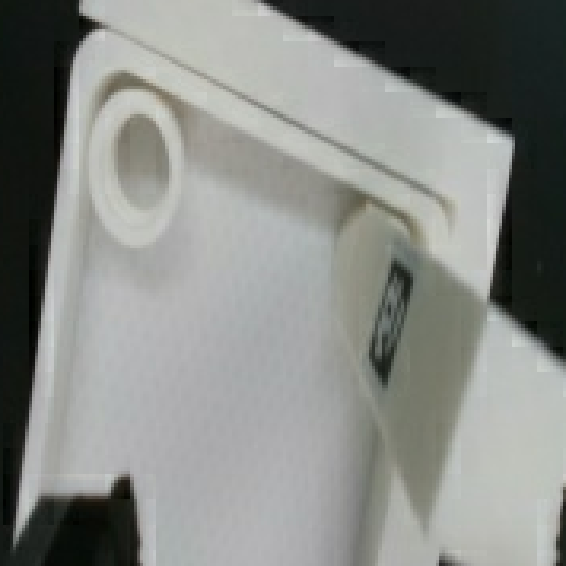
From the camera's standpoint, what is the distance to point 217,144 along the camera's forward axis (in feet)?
0.720

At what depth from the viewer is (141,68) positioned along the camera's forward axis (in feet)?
0.626

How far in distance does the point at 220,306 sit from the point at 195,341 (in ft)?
0.047

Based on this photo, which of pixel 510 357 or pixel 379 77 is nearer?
pixel 510 357

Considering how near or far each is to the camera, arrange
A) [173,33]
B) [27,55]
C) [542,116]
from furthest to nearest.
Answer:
[542,116]
[27,55]
[173,33]

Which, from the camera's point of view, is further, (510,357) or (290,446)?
(290,446)

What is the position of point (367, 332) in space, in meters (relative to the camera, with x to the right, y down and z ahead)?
(0.029, 0.009, 0.170)

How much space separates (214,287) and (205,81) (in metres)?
0.056

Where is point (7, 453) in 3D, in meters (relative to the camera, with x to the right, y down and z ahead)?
(-0.121, 0.042, 0.231)

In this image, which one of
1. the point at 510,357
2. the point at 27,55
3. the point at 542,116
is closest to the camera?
the point at 510,357

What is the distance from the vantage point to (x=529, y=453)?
0.354ft

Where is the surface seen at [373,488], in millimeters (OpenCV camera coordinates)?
(44, 56, 241)

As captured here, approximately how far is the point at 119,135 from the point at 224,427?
0.086m

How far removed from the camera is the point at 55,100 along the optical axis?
216mm

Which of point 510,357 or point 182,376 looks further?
point 182,376

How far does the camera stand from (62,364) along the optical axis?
209mm

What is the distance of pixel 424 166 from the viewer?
0.669 feet

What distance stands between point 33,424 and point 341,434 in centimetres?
13.1

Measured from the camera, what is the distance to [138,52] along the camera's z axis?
190mm

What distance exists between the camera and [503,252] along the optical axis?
240mm

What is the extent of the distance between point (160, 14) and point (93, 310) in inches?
3.16

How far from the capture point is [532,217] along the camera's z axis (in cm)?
23.9

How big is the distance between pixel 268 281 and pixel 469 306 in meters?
0.128
